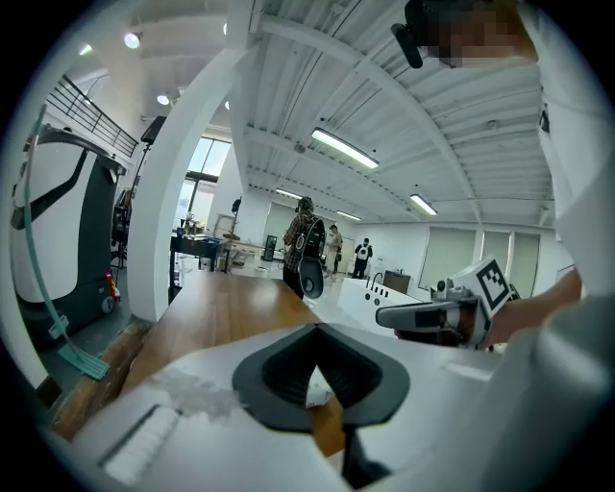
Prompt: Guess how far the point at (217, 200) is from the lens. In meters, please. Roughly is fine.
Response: Approx. 5.0 m

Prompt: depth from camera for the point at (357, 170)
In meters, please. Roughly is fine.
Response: Approx. 2.9 m

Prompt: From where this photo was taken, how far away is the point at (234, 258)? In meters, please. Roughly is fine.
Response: Approx. 4.1 m

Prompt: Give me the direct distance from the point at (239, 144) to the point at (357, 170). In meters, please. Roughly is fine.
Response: Approx. 2.5 m

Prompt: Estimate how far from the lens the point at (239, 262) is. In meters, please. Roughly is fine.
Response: Approx. 4.0 m

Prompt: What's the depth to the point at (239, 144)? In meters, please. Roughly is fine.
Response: Approx. 2.3 m

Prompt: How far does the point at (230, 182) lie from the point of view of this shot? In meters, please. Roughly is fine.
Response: Approx. 5.0 m

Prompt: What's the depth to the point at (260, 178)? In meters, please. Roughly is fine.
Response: Approx. 4.0 m

